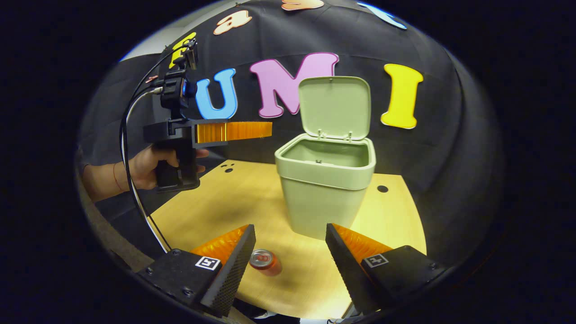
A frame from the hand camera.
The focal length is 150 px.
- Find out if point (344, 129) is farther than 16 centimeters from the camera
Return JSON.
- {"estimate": true}
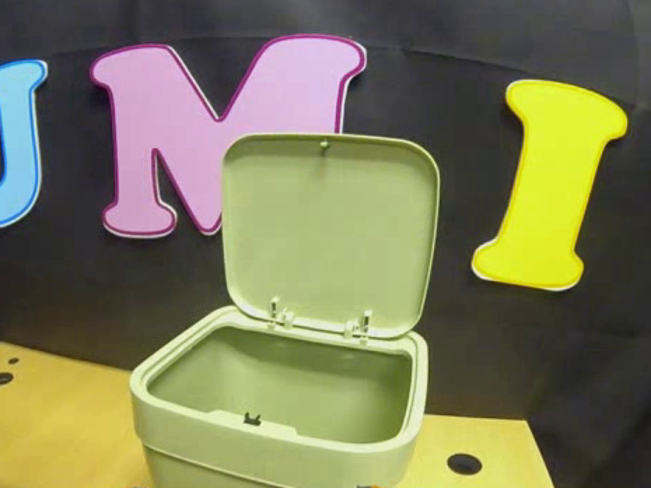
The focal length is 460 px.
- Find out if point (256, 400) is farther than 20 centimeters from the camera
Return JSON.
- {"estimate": true}
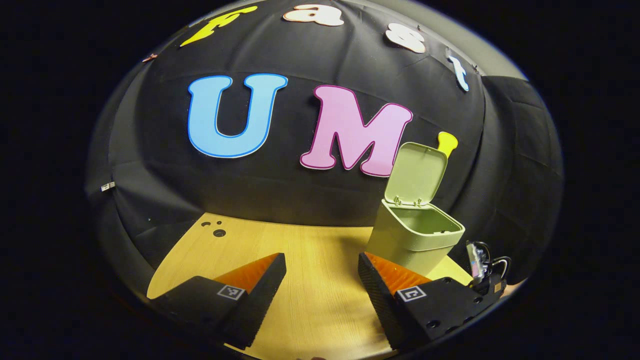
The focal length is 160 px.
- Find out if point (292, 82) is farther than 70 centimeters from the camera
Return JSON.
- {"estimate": false}
